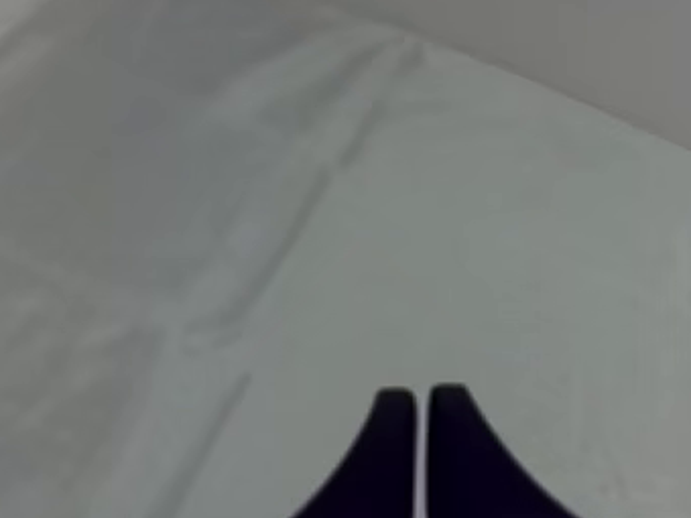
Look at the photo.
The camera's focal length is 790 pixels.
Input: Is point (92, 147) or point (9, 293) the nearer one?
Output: Point (9, 293).
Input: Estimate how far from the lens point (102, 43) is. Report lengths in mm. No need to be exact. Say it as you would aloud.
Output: Five hundred forty-four millimetres.
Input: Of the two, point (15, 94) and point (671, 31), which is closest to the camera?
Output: Point (15, 94).
